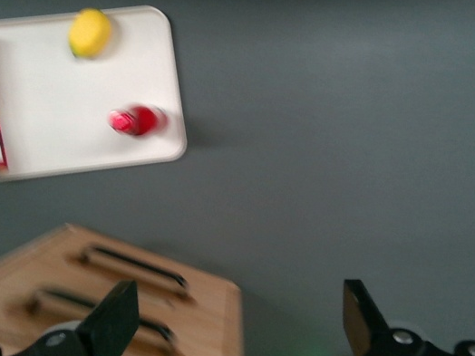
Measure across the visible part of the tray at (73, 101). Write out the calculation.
Physical span ≈ 27.2 cm
Edges: (67, 14), (86, 170)
Span in the image = √((86 − 67)² + (170 − 14)²) = 157 px
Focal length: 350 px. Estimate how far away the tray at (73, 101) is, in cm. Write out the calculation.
Distance from the camera = focal length × physical span / span in the image = 350 × 27.2 / 157 = 60.6 cm
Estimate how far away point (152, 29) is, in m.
0.61
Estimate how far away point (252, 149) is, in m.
0.65
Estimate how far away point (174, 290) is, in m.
0.53
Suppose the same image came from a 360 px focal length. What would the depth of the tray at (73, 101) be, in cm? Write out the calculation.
Distance from the camera = focal length × physical span / span in the image = 360 × 27.2 / 157 = 62.4 cm
